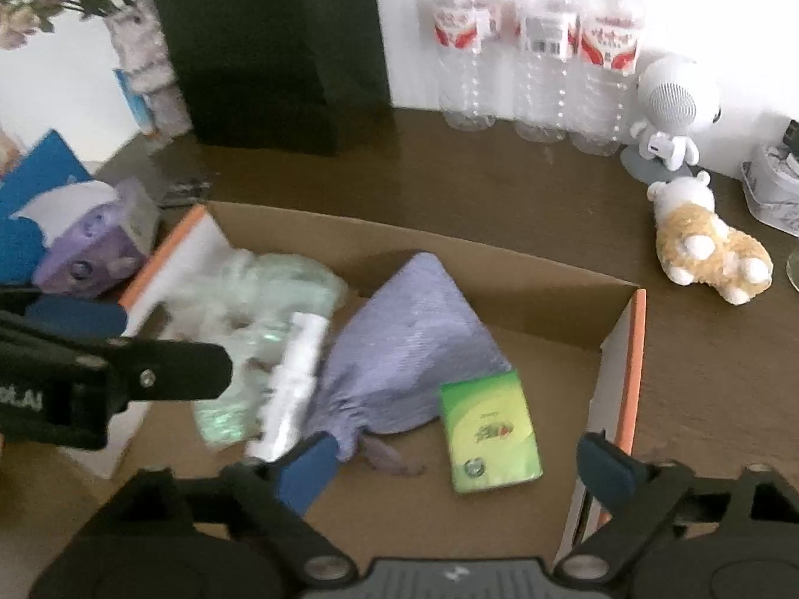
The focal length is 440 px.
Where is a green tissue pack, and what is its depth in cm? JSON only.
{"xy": [492, 442], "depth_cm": 24.3}
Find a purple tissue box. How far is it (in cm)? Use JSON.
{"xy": [102, 251], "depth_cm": 31.5}
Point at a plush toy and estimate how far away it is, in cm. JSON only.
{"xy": [695, 245], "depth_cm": 29.2}
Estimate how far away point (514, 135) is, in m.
0.46
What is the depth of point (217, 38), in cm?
34.8
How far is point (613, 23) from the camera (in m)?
0.31
